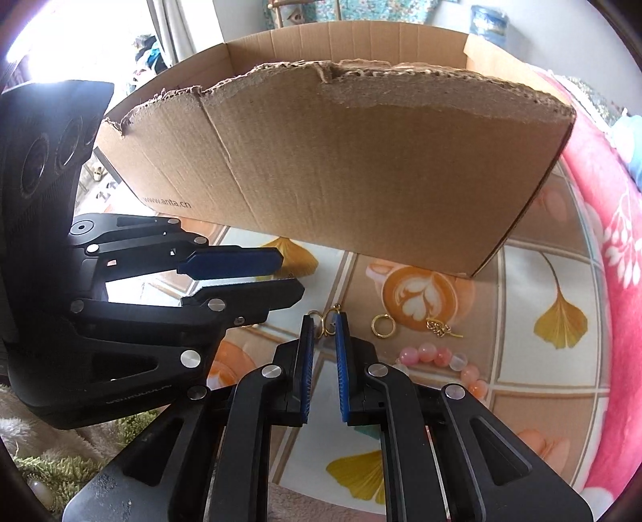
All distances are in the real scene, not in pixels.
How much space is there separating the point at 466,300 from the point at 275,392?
0.417 feet

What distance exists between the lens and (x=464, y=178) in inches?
3.00

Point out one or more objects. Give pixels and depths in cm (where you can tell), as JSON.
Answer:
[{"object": "box", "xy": [361, 169]}, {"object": "gold charm", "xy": [439, 329], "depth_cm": 13.7}, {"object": "pink bead bracelet", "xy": [437, 357]}, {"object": "gold hoop earring", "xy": [326, 331]}]

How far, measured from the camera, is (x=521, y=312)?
0.129 m

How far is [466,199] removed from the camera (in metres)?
0.084

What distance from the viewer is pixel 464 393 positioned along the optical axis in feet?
0.224

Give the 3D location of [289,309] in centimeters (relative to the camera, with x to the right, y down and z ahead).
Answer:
(-2.3, 2.7, 14.2)

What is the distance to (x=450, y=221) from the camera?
0.327ft

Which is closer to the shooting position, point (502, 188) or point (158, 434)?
point (158, 434)

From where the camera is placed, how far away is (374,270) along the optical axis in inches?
5.91

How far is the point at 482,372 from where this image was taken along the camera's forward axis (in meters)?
0.118

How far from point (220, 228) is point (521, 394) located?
0.789 feet

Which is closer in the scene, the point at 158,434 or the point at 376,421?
the point at 158,434

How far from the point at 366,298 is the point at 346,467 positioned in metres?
0.101

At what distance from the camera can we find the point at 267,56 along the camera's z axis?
0.632 ft

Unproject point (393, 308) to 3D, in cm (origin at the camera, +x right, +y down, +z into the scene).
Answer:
(3.9, 2.7, 14.4)

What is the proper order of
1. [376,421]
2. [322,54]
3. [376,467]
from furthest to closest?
[322,54]
[376,467]
[376,421]
